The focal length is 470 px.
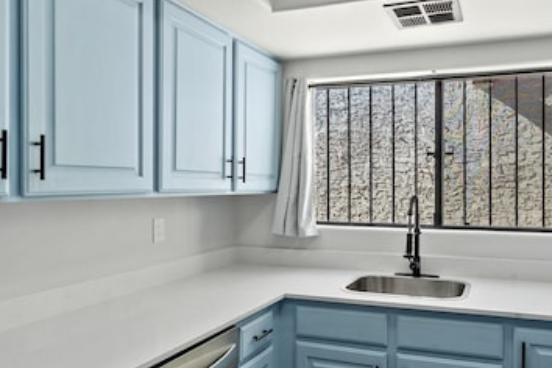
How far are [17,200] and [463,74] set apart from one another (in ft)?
7.37

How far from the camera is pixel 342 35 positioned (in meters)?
2.40

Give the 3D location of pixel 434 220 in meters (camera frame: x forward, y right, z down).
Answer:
(2.66, 0.93, 0.22)

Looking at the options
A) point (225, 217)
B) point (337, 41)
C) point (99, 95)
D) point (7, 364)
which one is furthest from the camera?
point (225, 217)

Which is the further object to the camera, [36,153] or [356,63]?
[356,63]

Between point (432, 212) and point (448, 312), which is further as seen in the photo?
point (432, 212)

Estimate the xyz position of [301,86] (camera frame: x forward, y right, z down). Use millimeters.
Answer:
(2860, 168, -587)

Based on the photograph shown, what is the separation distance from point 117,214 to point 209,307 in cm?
63

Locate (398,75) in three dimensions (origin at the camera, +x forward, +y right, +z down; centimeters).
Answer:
(276, 74, -65)

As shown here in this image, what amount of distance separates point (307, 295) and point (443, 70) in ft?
4.79

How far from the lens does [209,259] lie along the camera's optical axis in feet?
9.25

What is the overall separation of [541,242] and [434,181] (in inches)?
26.8

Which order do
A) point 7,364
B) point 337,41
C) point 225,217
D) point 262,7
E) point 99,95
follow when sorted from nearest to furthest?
point 7,364, point 99,95, point 262,7, point 337,41, point 225,217

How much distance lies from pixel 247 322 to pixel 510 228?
156 centimetres

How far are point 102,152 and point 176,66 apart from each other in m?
0.55

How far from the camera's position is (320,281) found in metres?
2.42

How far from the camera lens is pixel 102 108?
1.71 m

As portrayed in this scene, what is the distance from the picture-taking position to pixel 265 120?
2.78 m

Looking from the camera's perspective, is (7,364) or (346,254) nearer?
(7,364)

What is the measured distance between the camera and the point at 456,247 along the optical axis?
8.20 feet

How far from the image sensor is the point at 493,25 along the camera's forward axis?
215 cm

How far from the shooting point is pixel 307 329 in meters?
2.13

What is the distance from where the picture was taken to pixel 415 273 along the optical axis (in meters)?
2.48
